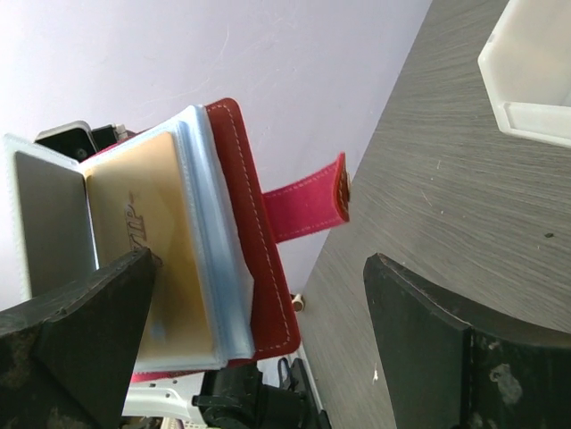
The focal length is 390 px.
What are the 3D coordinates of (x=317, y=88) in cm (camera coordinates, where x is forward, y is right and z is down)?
(71.6, 5.7, -23.3)

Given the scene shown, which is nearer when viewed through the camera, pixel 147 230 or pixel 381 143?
pixel 147 230

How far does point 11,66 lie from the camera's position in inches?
25.17

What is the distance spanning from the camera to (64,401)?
0.081 metres

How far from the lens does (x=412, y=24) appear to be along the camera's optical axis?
2.293 feet

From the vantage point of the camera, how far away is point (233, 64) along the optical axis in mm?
688

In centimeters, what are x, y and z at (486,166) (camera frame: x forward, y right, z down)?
(37.3, 19.0, -4.5)

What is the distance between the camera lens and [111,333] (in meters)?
0.105

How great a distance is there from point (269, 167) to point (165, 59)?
0.268m

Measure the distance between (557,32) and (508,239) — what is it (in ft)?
0.516

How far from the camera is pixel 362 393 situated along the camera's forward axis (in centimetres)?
43.1

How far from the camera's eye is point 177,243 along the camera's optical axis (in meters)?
0.139

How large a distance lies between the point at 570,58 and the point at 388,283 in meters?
0.292

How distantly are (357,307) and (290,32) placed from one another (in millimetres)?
485

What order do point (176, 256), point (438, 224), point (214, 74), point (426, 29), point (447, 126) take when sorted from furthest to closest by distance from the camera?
point (214, 74)
point (426, 29)
point (447, 126)
point (438, 224)
point (176, 256)

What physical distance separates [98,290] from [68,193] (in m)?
0.078

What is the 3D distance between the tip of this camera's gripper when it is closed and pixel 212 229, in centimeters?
2.4

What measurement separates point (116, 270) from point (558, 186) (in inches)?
12.22

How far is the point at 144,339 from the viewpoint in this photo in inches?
5.78

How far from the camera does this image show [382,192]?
566 millimetres

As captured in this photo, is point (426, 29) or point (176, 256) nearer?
point (176, 256)

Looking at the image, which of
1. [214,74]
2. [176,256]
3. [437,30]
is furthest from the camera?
[214,74]

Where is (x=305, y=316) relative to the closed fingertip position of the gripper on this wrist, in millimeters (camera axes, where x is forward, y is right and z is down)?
(529, 45, 162)

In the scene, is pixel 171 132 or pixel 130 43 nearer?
pixel 171 132

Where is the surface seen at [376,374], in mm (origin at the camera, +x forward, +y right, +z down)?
(419, 98, 172)

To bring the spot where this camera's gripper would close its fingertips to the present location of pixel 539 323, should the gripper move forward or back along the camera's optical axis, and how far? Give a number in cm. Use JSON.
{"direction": "forward", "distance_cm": 11.8}

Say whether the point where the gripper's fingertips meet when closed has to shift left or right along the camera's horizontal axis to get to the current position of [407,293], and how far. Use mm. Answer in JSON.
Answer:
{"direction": "right", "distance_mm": 43}
